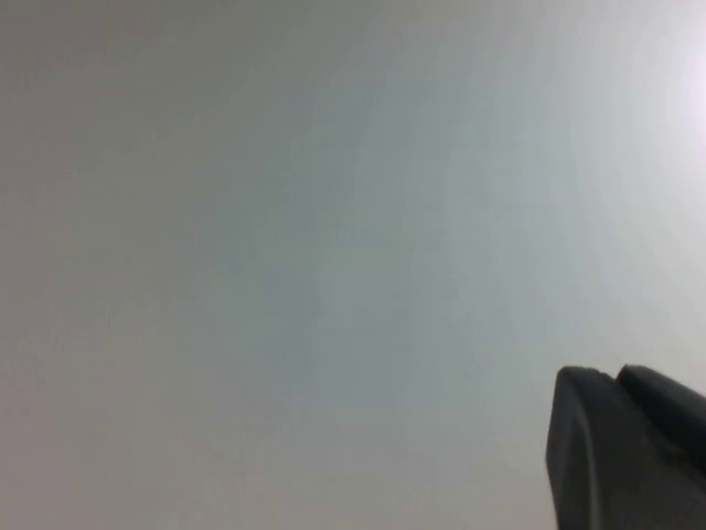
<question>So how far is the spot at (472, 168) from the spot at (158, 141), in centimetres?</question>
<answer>35 cm</answer>
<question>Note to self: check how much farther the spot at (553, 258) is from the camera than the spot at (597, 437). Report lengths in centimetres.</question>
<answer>72 cm</answer>
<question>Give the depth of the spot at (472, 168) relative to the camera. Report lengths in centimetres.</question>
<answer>78 cm</answer>
